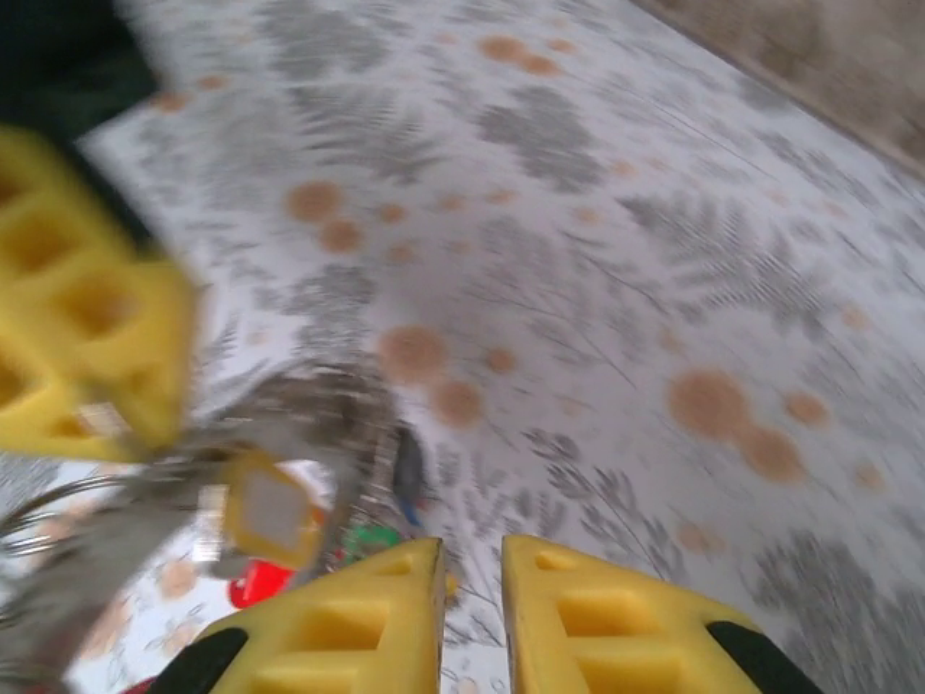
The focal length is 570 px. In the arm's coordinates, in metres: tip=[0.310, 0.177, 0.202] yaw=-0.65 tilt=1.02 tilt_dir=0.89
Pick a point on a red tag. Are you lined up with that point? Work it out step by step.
Red tag: at (265, 579)
Where the gripper would land if lowered straight down: (454, 657)
Offset right in the picture ≈ -0.086 m
Offset up in the picture ≈ 0.032 m
Picture right, in the arm's axes = (cos(yaw), sin(yaw)) = (cos(-0.65), sin(-0.65)) = (0.796, -0.605)
Picture up, in the arm's axes = (-sin(yaw), cos(yaw)) = (0.605, 0.796)
Move = offset right · picture right + offset up · picture up = -0.086 · (0.796, -0.605) + 0.032 · (0.605, 0.796) = (-0.049, 0.078) m
Target = tip + move = (0.310, 0.177) + (-0.049, 0.078) = (0.261, 0.255) m
Length of the move = √((-0.049)² + 0.078²) = 0.092 m
Lined up (within 0.02 m)? 0.092 ≥ 0.02, so no
